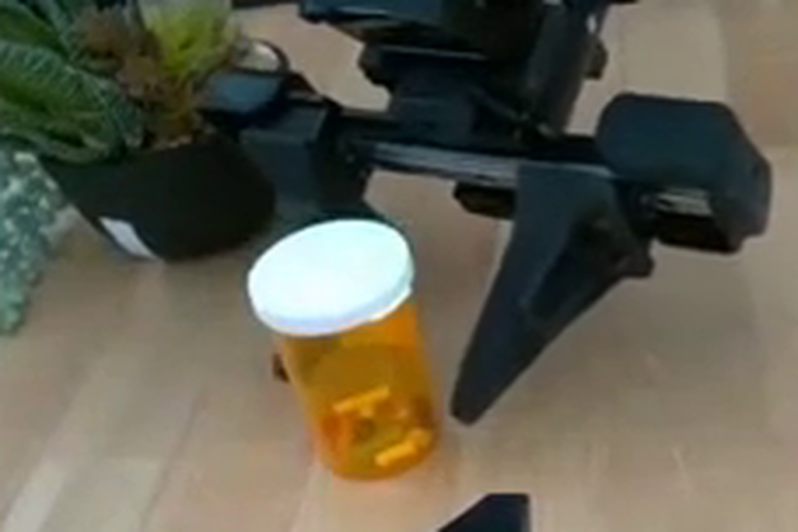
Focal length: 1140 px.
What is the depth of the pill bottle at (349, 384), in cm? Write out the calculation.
Physical span ~ 7.5 cm
Endpoints: (321, 226), (366, 478)
Span in the image = sqrt((366 - 321)**2 + (478 - 226)**2) = 256 px
Depth = focal length * physical span / span in the image = 1140 * 7.5 / 256 = 33.4 cm
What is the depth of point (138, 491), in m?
0.347
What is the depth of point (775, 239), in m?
0.411
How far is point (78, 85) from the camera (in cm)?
37.9
